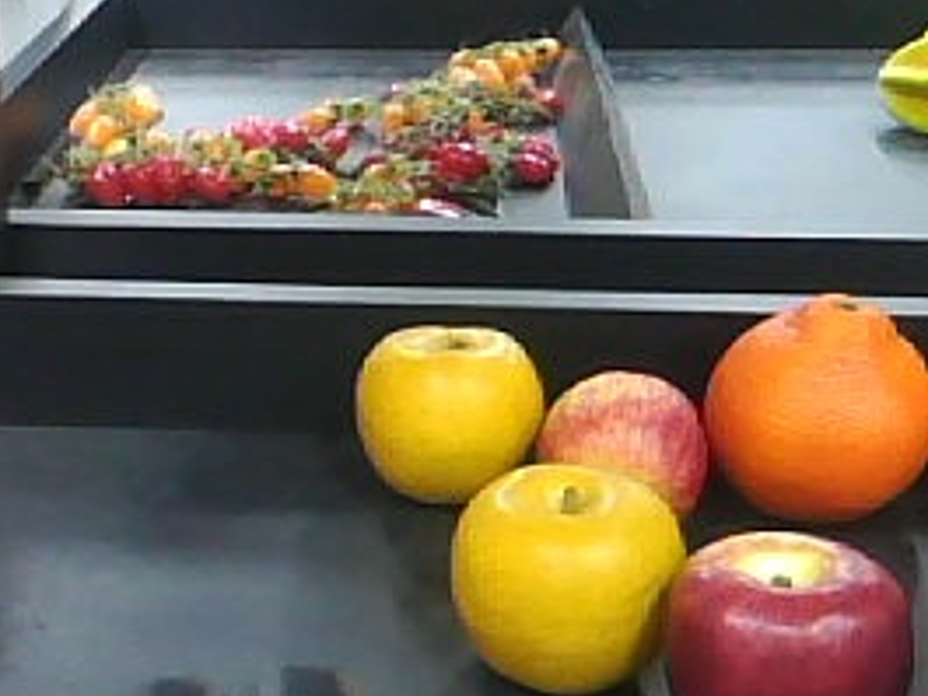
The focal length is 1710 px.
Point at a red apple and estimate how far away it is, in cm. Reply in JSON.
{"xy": [635, 424], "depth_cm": 70.8}
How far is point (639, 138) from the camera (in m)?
1.305
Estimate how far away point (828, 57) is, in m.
1.525
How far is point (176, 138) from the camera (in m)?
1.320
